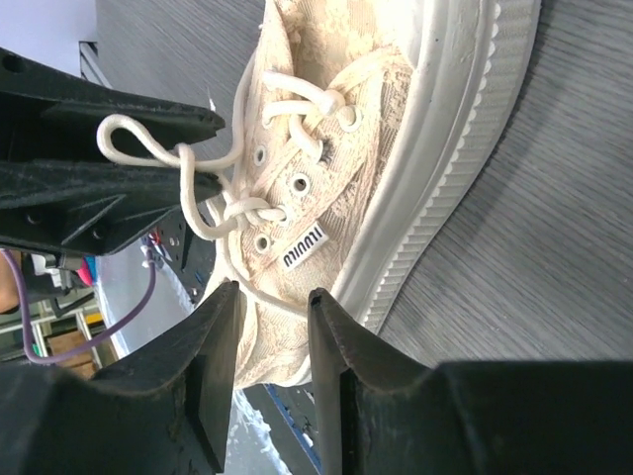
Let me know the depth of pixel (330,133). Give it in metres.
Maybe 0.152 metres.

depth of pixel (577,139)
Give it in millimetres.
Maybe 138 millimetres.

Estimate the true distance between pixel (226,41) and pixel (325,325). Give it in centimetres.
My estimate is 24.8 centimetres.

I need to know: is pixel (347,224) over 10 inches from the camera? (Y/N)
N

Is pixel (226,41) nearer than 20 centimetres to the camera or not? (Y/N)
N

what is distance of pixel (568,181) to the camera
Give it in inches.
Pixel (568,181) sits about 5.6 inches away.

